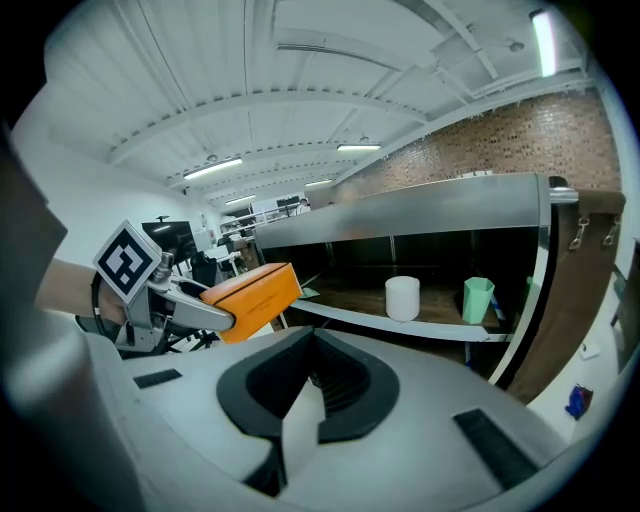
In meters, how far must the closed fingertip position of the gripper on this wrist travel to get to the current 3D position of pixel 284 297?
0.15

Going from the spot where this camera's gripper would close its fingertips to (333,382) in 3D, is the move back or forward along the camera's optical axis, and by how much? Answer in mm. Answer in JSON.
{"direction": "back", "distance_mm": 25}

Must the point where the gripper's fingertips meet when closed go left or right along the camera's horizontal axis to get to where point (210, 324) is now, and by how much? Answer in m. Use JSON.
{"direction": "left", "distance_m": 0.123}

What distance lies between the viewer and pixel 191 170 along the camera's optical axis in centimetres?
251.4

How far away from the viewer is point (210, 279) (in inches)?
55.84

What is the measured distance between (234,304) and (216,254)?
3404 mm

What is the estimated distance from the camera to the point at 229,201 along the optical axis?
4463mm

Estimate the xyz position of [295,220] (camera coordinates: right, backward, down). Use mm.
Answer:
(-58, -383, -87)

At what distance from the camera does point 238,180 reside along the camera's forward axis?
398.1cm

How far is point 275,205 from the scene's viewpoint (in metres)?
4.69

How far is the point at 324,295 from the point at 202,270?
1.57 m

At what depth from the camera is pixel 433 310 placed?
0.33 meters

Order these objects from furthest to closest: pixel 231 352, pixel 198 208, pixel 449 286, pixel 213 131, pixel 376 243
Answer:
pixel 198 208, pixel 213 131, pixel 376 243, pixel 449 286, pixel 231 352

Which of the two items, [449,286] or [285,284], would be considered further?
[449,286]

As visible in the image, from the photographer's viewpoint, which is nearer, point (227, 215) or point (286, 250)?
point (286, 250)

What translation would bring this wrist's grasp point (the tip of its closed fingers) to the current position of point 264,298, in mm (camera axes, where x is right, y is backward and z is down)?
(-75, -115, 16)

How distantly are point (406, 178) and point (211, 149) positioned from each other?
4371 millimetres

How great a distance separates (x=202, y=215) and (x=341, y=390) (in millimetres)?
5145

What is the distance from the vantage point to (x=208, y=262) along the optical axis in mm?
1449

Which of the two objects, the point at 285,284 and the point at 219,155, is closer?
the point at 285,284

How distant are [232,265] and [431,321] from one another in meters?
3.52

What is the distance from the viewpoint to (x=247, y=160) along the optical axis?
2.84 metres

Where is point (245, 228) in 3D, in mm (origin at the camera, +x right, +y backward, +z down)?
(-2310, -4521, -822)

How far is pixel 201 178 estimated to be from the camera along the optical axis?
10.254 ft

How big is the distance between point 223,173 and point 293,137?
209.2 centimetres

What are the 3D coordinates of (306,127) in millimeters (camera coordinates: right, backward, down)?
(-219, -2415, -2454)

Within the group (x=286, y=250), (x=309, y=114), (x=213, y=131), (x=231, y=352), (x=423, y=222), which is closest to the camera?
(x=231, y=352)
